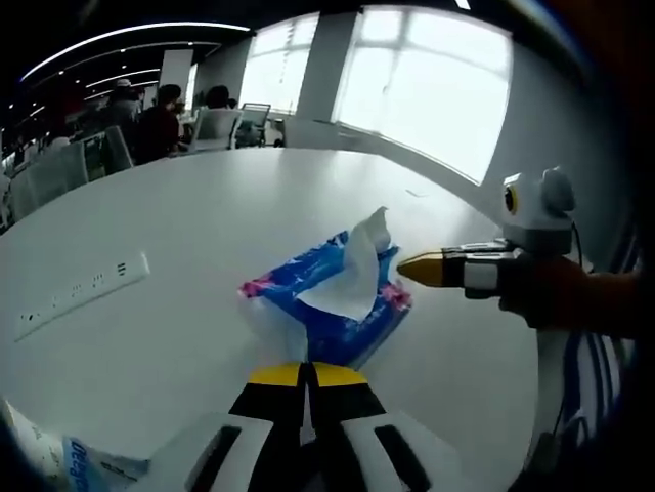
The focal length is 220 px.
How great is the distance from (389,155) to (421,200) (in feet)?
5.73

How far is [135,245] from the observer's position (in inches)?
10.35

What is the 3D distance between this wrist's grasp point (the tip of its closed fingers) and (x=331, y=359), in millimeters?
16

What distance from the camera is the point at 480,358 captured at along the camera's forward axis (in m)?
0.22

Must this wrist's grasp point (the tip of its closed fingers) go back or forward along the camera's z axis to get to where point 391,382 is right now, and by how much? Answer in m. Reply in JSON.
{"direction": "forward", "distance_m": 0.063}

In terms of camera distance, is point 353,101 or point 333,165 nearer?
point 333,165

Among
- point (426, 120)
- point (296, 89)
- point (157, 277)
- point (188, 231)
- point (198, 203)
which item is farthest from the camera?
point (296, 89)

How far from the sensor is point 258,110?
2214 mm

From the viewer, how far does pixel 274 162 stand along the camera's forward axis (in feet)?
2.13

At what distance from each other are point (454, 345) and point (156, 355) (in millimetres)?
354

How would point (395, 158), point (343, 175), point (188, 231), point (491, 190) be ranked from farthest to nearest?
point (395, 158)
point (491, 190)
point (343, 175)
point (188, 231)

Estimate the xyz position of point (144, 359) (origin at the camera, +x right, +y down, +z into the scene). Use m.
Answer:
(-0.176, 0.102, 0.150)

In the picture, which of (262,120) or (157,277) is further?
(262,120)

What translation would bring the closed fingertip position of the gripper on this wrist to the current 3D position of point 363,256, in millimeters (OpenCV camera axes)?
(33, -52, 20)

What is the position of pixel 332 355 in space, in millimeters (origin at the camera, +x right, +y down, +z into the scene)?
(8, 59, 125)

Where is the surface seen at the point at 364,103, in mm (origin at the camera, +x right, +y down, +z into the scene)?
(558, -1877, 2083)

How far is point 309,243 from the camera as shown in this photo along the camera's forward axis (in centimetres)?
34.0

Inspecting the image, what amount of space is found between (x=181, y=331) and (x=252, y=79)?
15.197ft

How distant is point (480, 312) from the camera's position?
0.29 metres

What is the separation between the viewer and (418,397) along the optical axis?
0.17 metres

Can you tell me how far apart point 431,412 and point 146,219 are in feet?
1.74

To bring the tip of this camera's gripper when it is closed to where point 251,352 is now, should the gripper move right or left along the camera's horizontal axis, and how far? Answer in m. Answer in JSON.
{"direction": "left", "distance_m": 0.063}

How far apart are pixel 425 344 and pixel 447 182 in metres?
2.00

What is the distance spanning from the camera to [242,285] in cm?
25.4

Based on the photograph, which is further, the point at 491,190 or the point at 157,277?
the point at 491,190

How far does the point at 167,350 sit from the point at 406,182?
875mm

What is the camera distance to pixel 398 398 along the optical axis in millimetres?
174
